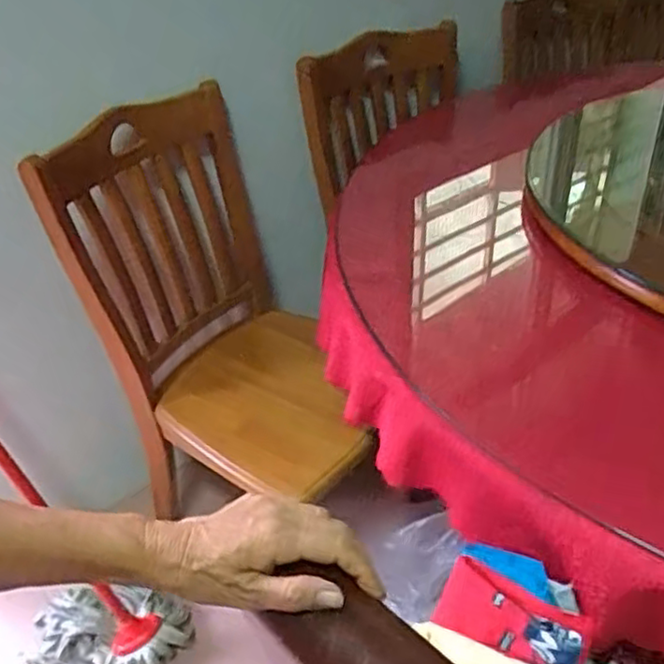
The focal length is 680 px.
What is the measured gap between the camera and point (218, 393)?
46.89 inches

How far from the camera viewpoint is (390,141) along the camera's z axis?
1.44m

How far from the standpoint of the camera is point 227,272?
132.8 cm

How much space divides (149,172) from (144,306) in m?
0.23

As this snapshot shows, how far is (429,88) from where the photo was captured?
4.634ft

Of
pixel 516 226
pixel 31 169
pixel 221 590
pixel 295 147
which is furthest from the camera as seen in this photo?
pixel 516 226

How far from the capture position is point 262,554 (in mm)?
417

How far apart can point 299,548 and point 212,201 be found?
0.97 meters

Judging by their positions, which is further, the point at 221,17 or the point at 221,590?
the point at 221,17

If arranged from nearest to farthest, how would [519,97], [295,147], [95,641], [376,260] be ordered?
[95,641]
[519,97]
[295,147]
[376,260]

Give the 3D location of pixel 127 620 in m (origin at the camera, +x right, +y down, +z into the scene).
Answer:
(-0.355, 0.502, 1.202)

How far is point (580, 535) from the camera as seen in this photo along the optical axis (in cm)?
61.4

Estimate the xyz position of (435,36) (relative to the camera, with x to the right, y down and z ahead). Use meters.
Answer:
(0.209, -0.596, 1.337)

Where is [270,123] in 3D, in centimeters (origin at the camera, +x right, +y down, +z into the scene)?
(-13.5, -45.9, 147.4)

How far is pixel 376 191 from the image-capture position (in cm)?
153.6

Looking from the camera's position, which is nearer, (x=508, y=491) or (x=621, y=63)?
(x=508, y=491)

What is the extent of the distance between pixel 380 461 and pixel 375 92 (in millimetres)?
906

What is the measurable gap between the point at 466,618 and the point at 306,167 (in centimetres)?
107.5

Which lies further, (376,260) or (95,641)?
(376,260)

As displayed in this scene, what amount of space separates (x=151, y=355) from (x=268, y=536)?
2.716 ft

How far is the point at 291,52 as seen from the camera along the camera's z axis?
141.8 centimetres

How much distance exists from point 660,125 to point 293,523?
6.578 feet

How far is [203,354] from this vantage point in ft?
4.15
